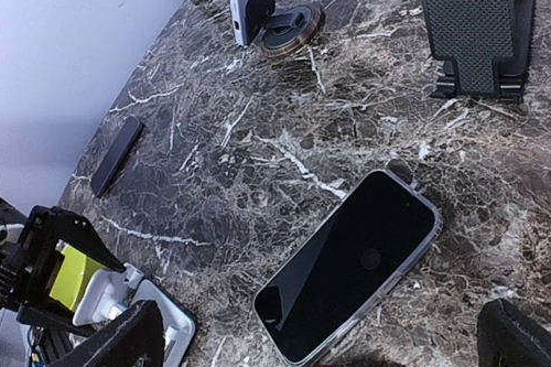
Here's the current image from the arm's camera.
Between saying the phone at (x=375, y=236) is on the photo's right and saying it is on the photo's left, which is accurate, the first or the second?
Answer: The first.
Which half of the picture (right or left) would you mask so that the phone disappears?
Answer: Right.
